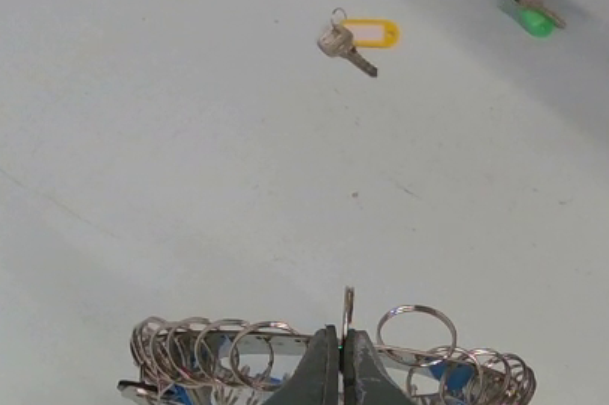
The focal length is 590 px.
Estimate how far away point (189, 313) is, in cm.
36.8
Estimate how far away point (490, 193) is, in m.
0.410
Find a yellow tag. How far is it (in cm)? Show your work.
Position in the image: (370, 32)
Edges: (353, 34), (398, 34)
Size in pixels = 398 - 353 = 45 px
True size ≈ 3.5 cm
Distance from the camera = focal length × true size / size in pixels = 590 × 3.5 / 45 = 45.9 cm
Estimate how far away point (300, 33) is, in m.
0.450
